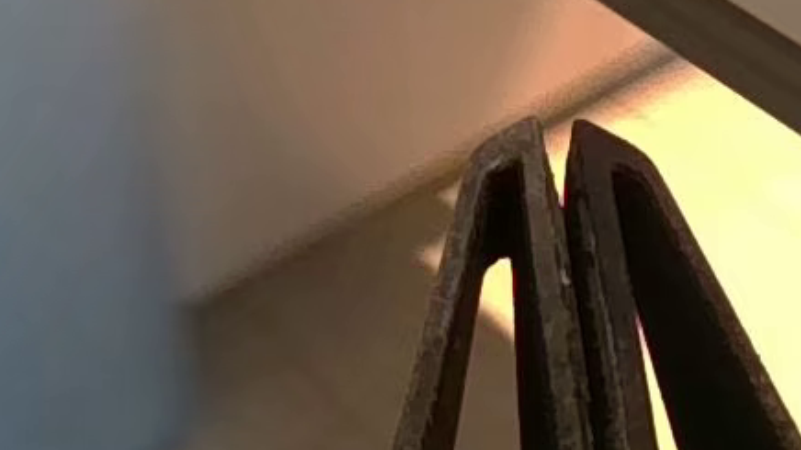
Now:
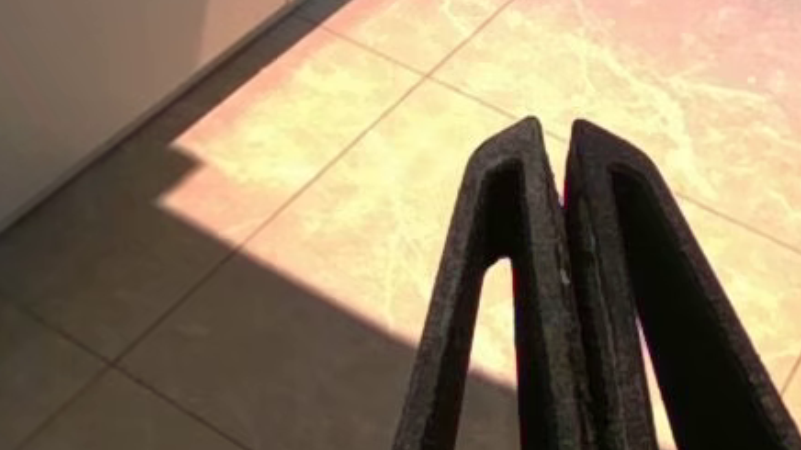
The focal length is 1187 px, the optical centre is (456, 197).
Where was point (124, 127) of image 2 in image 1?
[415, 173]
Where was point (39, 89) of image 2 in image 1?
[345, 127]
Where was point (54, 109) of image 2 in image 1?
[355, 148]
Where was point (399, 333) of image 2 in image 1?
out of view
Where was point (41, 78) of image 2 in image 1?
[349, 117]
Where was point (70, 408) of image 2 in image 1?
[310, 449]
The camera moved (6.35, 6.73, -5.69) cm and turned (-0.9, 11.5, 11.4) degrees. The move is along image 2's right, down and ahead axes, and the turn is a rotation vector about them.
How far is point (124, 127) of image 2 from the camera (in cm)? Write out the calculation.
Match in image 1: (415, 173)
Lens distortion: small
Corrected for the turn = (415, 173) rotated by (0.9, -11.5, -11.4) degrees = (167, 186)
Disparity in y = 186 - 127 = 59 px
Pixels from centre = 186 - 197 = -11 px
Depth = (focal length * move down - pixels from centre * move ahead) / disparity = (1187 * 6.73 - (-11) * (-5.69)) / 59 = (7988.51 - 62.59) / 59 = 7925.92 / 59 = 134.3 cm
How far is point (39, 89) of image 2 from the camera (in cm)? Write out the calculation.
Match in image 1: (345, 127)
Lens distortion: small
Corrected for the turn = (345, 127) rotated by (0.9, -11.5, -11.4) degrees = (84, 154)
Disparity in y = 154 - 89 = 65 px
Pixels from centre = 154 - 197 = -43 px
Depth = (focal length * move down - pixels from centre * move ahead) / disparity = (1187 * 6.73 - (-43) * (-5.69)) / 65 = (7988.51 - 244.67) / 65 = 7743.84 / 65 = 119.1 cm
